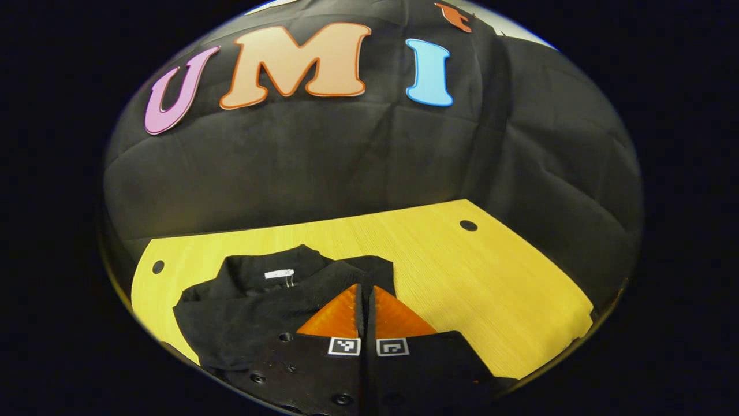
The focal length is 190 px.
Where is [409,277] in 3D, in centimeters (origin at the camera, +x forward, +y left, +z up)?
(27.2, -6.3, -12.3)

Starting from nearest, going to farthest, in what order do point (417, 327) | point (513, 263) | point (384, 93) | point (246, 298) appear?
point (417, 327), point (246, 298), point (513, 263), point (384, 93)

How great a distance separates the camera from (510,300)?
20.4 centimetres

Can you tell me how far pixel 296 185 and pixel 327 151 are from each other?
0.117 meters

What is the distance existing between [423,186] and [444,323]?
1.343 feet

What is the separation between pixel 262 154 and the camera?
334 mm

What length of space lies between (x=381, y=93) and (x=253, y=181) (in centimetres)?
37.6

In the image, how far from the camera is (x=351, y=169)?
1.393 ft

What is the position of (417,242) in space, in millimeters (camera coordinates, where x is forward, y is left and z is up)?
(348, -95, -72)

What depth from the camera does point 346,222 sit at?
0.410 m

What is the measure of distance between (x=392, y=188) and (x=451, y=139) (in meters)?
0.239

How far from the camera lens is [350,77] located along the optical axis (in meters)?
0.301

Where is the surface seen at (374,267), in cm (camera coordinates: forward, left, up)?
(29.2, -0.9, -10.8)

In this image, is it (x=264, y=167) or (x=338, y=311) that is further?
(x=264, y=167)

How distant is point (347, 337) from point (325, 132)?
0.410 metres

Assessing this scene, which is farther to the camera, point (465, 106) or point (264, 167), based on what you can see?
point (465, 106)

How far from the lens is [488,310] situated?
0.197 m

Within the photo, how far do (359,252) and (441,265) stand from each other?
151 mm

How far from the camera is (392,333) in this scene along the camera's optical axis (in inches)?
2.99

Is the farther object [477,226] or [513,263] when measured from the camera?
[477,226]

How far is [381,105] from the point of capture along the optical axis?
358mm

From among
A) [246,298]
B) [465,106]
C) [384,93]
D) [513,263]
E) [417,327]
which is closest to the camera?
[417,327]

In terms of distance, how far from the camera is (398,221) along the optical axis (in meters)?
0.411
